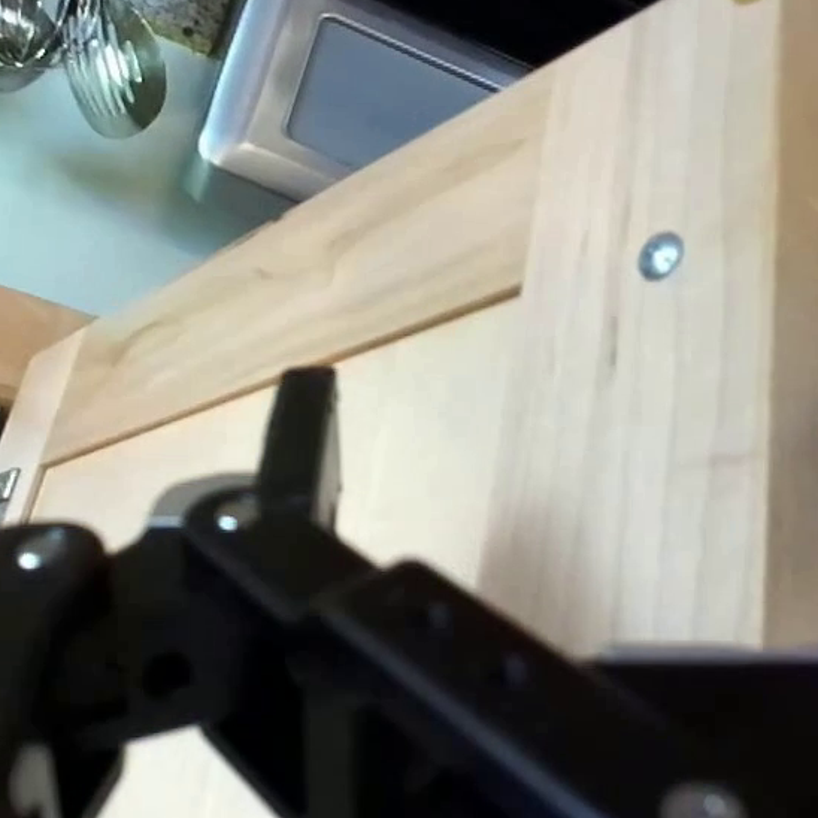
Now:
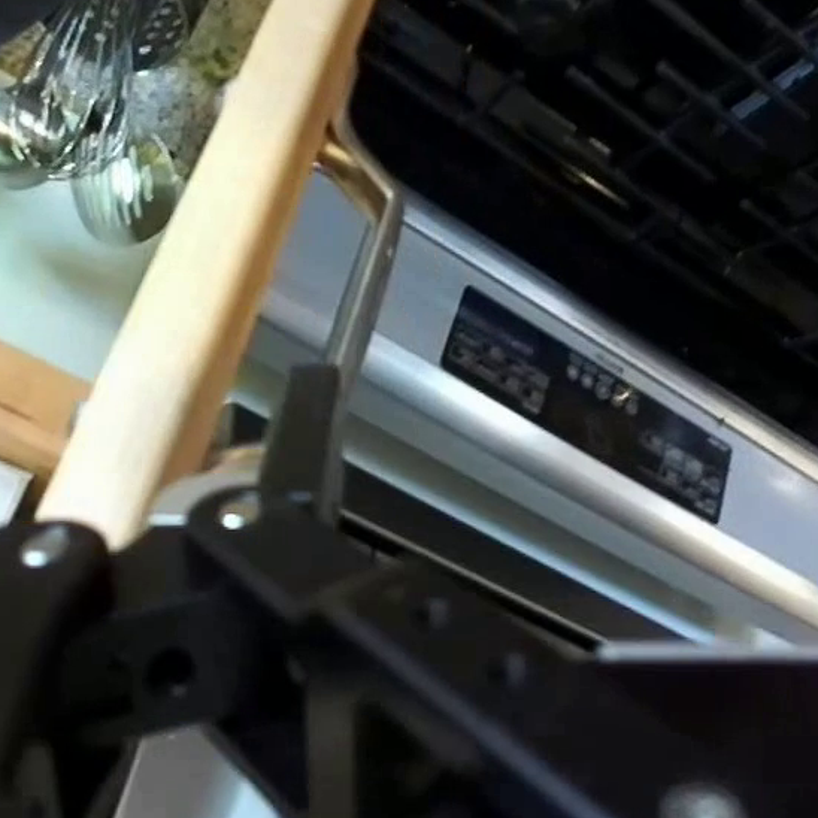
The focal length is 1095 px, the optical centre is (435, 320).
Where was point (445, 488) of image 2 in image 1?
hidden
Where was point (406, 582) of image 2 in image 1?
on the gripper
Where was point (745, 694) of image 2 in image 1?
on the gripper
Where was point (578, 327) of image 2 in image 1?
hidden
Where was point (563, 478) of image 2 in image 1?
hidden
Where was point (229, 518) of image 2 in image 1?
on the gripper
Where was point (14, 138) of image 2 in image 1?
out of view
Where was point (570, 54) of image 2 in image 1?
out of view
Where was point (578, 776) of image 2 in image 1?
on the gripper
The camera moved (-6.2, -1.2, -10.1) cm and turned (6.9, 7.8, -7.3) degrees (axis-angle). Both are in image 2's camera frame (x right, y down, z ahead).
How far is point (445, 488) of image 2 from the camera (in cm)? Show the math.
In image 1: hidden, so can't triangulate
Depth by eye ≈ 96.6 cm
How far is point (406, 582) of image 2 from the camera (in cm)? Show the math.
In image 1: it moves with the camera, so can't triangulate
Depth by eye ≈ 9.7 cm
